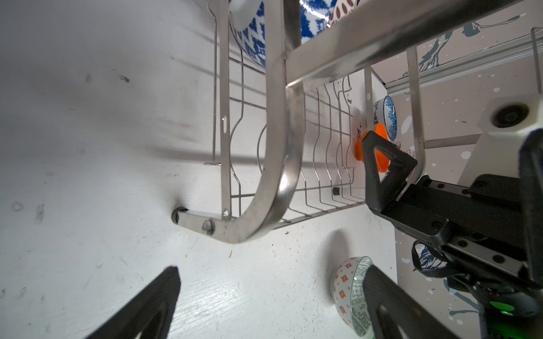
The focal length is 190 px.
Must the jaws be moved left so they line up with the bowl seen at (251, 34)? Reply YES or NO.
YES

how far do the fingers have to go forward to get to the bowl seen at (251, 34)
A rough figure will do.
Approx. 12 cm.

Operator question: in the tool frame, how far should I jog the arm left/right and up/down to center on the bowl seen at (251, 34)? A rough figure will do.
You'd move 1 cm to the left and 11 cm up.

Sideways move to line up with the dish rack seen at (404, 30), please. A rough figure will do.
Approximately 4 cm to the right.

